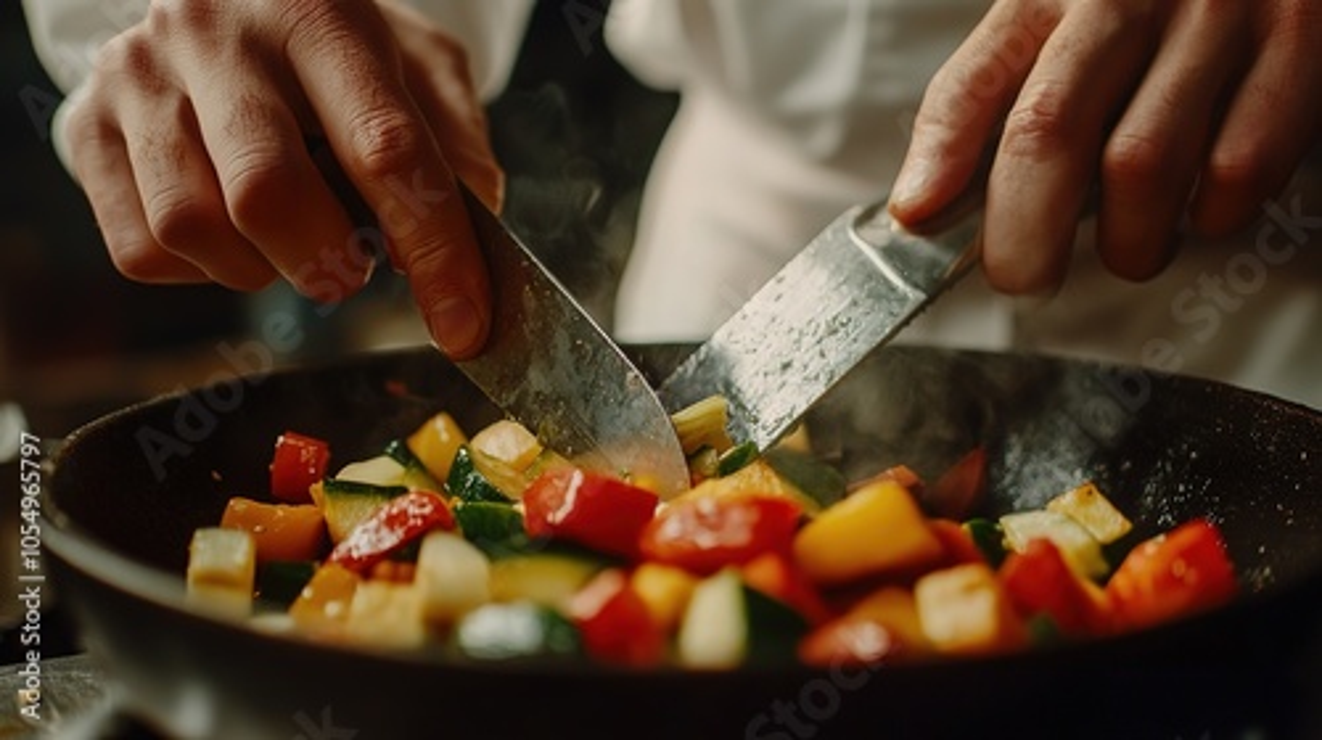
Operator: What's the 3D distance the red bell pepper piece at 720,532 to the green zucchini piece at 738,627?
1. 0.09 metres
2. 0.04 metres
Robot: 2
Operator: Distance between the yellow bell pepper piece at 868,537 and the metal utensil at 826,315 please
1. 0.07 metres
2. 0.17 metres
3. 0.11 metres
4. 0.05 metres
Robot: 3
Operator: Is the red bell pepper piece at 720,532 more distant from the camera than 0.2 metres?
1. No
2. Yes
Robot: 2
Operator: please estimate depth for the metal utensil at 826,315
1. 0.55 metres
2. 1.00 metres
3. 1.84 metres
Robot: 1
